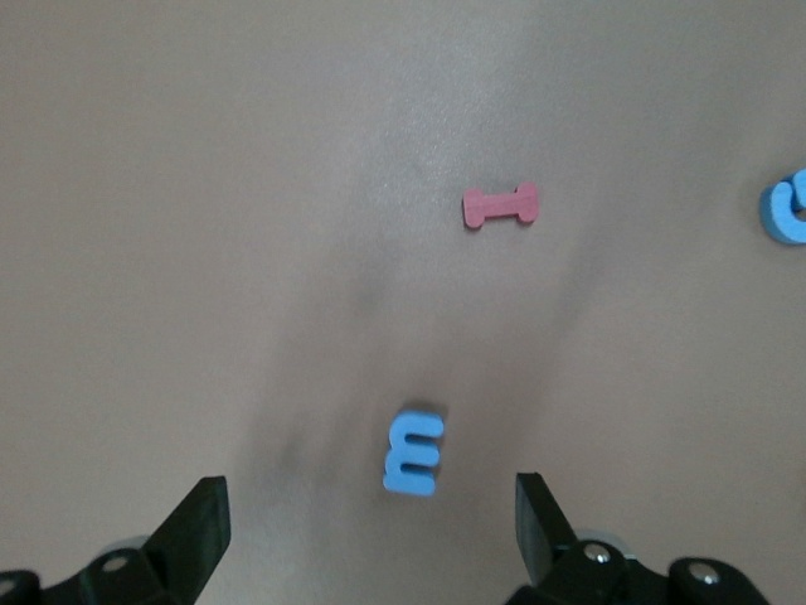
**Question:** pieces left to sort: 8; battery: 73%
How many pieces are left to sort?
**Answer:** There are 8 pieces left to sort.

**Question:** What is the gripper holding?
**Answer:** Nothing

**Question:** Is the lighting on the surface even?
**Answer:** No, there are soft shadows and brighter glossy patches on the surface.

**Question:** Should the hand be moved left or right to match up with the spot seen at <500, 206>?
**Answer:** right

**Question:** How far must the jaws travel forward to reach the level of the spot seen at <500, 206>, in inches?
**Answer:** about 2.3 inches

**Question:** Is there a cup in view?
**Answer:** No, there is no cup in view.

